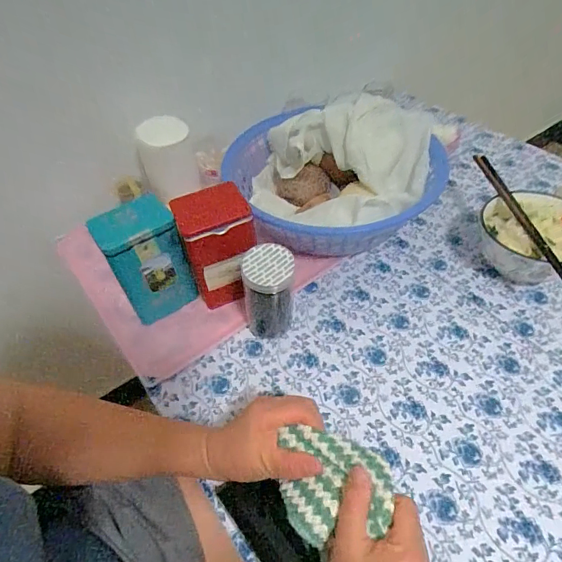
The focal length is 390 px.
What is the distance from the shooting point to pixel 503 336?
0.48 m

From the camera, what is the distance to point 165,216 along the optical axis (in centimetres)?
43.9

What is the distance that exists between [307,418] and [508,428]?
233 millimetres

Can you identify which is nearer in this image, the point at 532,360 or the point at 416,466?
the point at 416,466

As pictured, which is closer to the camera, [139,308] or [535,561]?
[535,561]

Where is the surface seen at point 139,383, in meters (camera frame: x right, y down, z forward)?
(-0.165, 0.119, 0.460)

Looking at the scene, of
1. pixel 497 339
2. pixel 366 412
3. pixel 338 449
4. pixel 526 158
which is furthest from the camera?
pixel 526 158

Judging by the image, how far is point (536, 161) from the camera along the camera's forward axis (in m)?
0.71

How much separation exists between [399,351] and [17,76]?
582 millimetres

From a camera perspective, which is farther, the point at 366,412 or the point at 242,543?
the point at 366,412

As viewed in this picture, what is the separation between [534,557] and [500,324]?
0.813ft

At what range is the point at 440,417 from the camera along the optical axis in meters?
0.42

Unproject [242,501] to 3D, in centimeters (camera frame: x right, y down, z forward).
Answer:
(-3.6, 20.5, 36.7)

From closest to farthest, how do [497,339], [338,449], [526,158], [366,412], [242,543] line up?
[338,449] → [242,543] → [366,412] → [497,339] → [526,158]

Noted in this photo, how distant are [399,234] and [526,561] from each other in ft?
1.34

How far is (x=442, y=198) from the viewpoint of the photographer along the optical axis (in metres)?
0.65

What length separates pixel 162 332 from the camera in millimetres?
522

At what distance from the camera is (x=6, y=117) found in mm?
536

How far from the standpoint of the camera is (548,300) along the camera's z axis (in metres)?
0.52

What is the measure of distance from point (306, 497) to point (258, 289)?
196 mm

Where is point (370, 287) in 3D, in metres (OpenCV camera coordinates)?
(0.124, 0.010, 0.542)

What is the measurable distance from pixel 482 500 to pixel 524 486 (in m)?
0.04

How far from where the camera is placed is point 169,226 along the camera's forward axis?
1.441 feet
